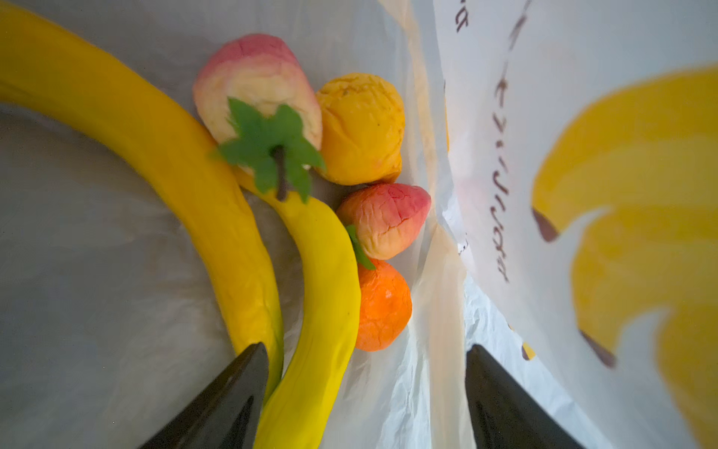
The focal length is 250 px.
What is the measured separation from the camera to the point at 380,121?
13.3cm

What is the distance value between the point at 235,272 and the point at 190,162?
0.045 metres

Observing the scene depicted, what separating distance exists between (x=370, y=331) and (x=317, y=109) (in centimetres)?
12.9

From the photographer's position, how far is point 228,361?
132 millimetres

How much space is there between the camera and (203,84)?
9.6cm

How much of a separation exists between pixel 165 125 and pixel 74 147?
3.5 cm

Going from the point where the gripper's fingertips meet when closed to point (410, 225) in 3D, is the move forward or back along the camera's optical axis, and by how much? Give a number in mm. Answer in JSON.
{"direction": "forward", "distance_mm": 66}

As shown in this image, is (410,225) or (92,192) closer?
(92,192)

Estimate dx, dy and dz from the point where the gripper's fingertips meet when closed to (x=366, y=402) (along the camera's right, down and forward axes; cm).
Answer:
(0.3, 9.3, 11.6)

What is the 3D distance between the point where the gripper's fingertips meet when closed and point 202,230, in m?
0.079

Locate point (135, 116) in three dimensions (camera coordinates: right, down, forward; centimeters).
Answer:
(-7.8, -3.2, 8.6)

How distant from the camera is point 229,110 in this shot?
0.318 ft

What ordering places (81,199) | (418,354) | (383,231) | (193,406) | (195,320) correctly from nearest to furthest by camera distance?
(193,406) < (81,199) < (195,320) < (383,231) < (418,354)

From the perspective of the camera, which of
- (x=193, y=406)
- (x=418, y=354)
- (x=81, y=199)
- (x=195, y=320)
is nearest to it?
(x=193, y=406)

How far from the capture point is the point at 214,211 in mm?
102

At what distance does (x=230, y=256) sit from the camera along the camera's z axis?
4.23 inches

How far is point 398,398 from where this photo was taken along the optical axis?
239 millimetres

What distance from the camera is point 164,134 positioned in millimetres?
91

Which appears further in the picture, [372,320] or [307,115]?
[372,320]

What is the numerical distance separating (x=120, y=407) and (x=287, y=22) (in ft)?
0.650

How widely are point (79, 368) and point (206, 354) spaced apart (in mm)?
43

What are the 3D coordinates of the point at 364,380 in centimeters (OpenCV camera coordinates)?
(0.1, 12.5, 20.7)

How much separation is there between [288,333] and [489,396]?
0.117m

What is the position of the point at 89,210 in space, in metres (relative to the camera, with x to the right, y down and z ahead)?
(-0.104, -0.002, 0.095)

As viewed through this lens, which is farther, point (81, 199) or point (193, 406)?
point (81, 199)

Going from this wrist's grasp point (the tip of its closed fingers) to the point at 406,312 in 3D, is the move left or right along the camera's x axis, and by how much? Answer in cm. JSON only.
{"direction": "right", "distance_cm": 3.2}

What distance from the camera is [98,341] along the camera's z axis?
0.098 m
